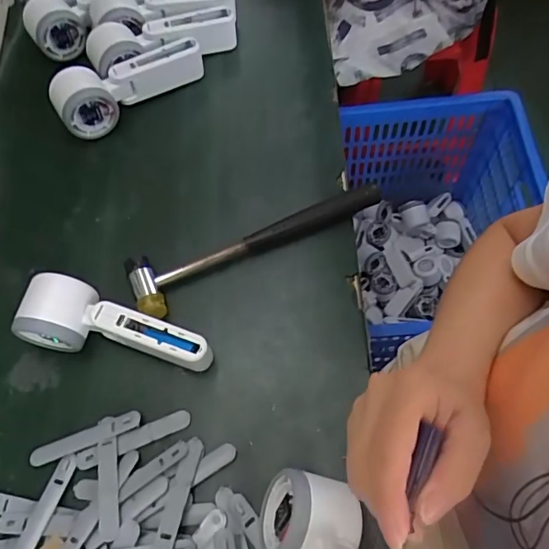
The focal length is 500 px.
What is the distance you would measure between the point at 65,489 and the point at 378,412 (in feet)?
0.919

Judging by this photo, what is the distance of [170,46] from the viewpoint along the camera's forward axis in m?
0.557

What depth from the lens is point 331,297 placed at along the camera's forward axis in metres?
0.455

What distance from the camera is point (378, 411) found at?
0.821 ft

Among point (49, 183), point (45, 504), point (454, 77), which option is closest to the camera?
point (45, 504)

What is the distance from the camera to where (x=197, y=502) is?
386 mm

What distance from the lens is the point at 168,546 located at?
0.355 metres

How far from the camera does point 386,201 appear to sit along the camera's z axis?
49.63 inches

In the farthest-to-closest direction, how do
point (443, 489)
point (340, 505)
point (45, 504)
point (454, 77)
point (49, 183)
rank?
1. point (454, 77)
2. point (49, 183)
3. point (45, 504)
4. point (340, 505)
5. point (443, 489)

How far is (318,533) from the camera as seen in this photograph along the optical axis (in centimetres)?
31.7

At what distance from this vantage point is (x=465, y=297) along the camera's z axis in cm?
38.9

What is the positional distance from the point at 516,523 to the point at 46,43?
639mm

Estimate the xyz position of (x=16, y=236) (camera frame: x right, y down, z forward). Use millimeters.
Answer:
(-256, -38, 493)

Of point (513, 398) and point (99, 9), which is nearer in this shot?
point (513, 398)

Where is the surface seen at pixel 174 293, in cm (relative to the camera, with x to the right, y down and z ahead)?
(-9.4, 1.7, 46.6)

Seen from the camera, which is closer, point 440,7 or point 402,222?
point 440,7

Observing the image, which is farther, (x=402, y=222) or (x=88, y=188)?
(x=402, y=222)

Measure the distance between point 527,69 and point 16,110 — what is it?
64.97 inches

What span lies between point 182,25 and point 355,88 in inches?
21.49

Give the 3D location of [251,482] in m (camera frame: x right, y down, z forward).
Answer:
(-0.018, 0.164, 0.390)

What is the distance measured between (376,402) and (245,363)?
197 mm

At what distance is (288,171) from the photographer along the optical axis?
0.537 metres

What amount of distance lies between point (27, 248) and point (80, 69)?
0.193 m
